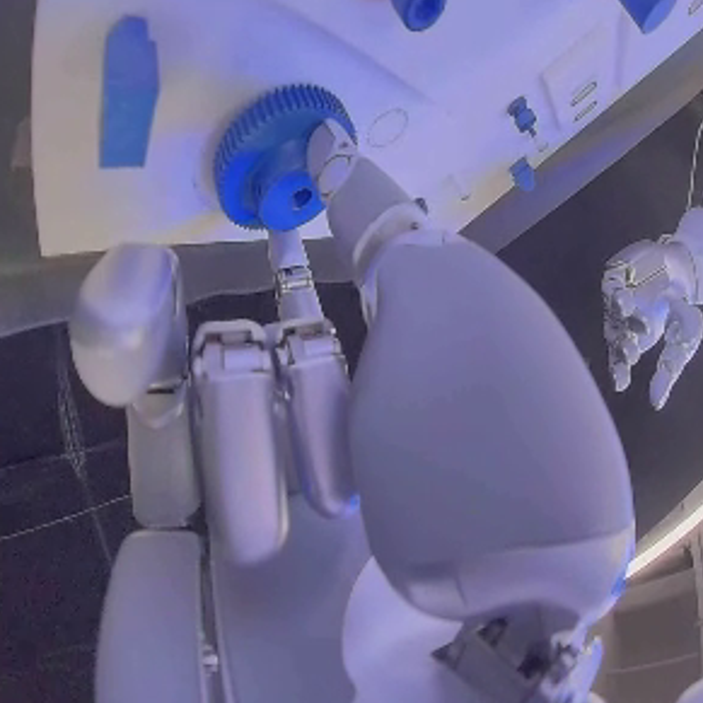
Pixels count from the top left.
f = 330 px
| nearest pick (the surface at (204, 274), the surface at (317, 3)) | The surface at (317, 3) |
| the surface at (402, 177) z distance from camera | 19 cm |
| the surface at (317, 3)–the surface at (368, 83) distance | 5 cm |
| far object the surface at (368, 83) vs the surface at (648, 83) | The surface at (648, 83) |
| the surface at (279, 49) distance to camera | 8 cm |
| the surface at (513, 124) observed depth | 19 cm |
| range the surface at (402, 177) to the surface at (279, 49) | 13 cm |
